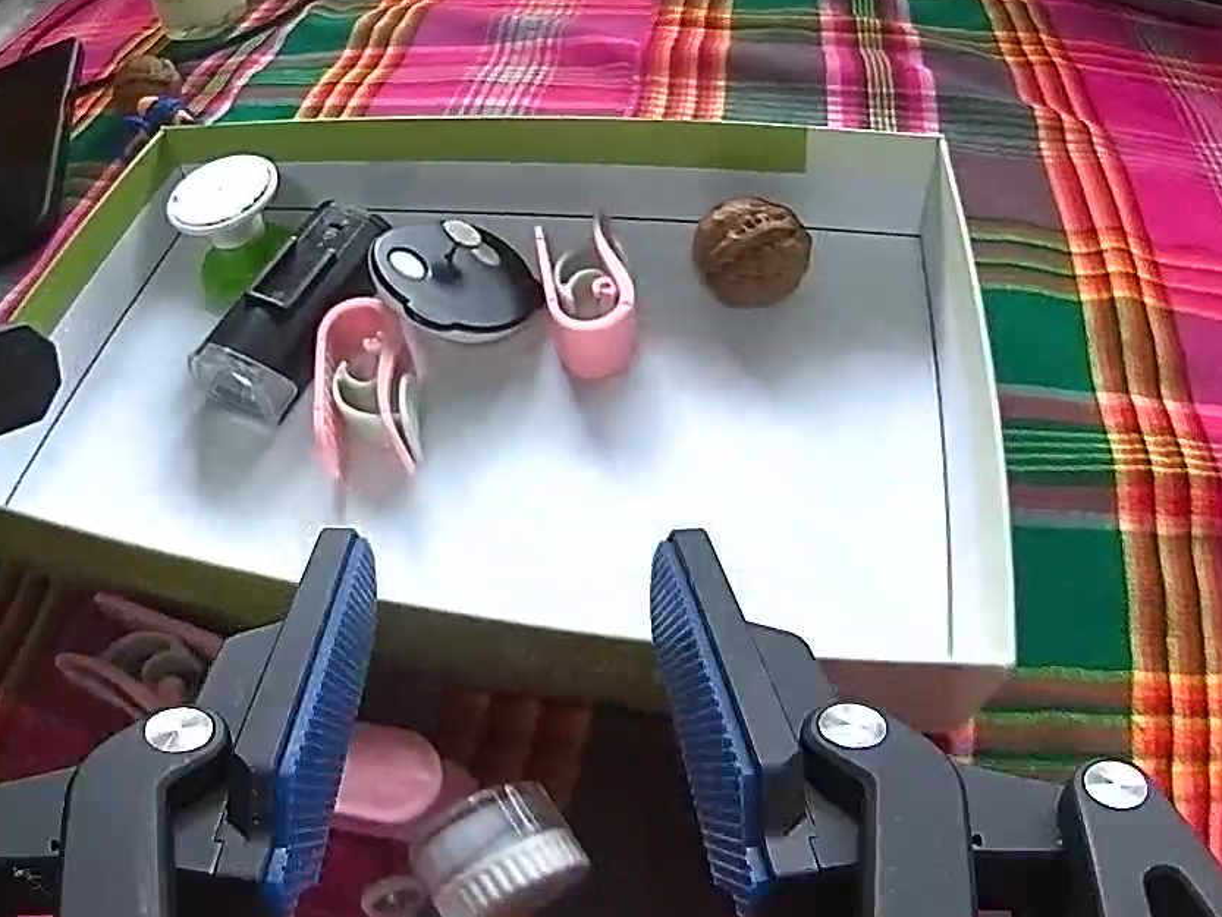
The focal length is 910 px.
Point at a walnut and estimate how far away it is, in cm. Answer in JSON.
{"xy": [750, 250], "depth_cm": 21.6}
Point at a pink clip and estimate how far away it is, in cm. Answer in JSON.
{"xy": [587, 289], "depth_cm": 22.9}
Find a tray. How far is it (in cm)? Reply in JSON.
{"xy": [823, 429], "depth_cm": 20.1}
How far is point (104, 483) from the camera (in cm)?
22.2
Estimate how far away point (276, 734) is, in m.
0.08
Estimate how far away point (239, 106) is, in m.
0.35
